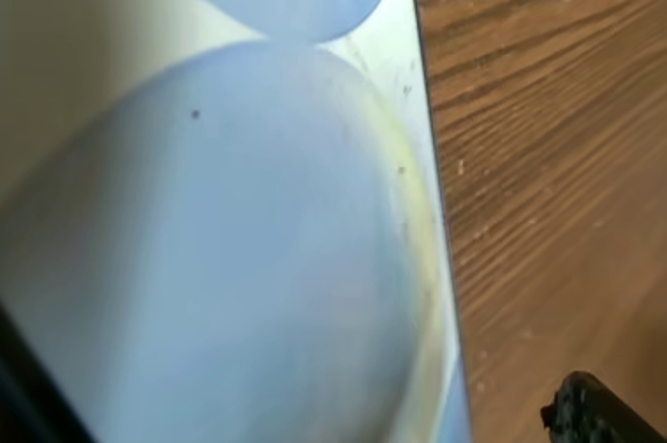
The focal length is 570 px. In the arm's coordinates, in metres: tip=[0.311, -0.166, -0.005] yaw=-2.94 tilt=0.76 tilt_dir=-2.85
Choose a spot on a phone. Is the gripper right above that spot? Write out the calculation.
Phone: pixel (136, 208)
Where the gripper would land: (336, 369)
Gap right in the image ~ -0.030 m
Gap up in the image ~ 0.040 m
Image right, in the arm's axes = (cos(yaw), sin(yaw)) = (cos(-2.94), sin(-2.94)) = (-0.980, -0.200)
Image up, in the arm's axes = (-sin(yaw), cos(yaw)) = (0.200, -0.980)
Move = gap right * image right + gap up * image up = -0.030 * (-0.980, -0.200) + 0.040 * (0.200, -0.980) = (0.037, -0.033) m
Target = tip + move = (0.311, -0.166) + (0.037, -0.033) = (0.348, -0.199) m
Distance to move = sqrt(0.037**2 + (-0.033)**2) = 0.050 m
Lined up (within 0.02 m)? 0.050 >= 0.02, so no
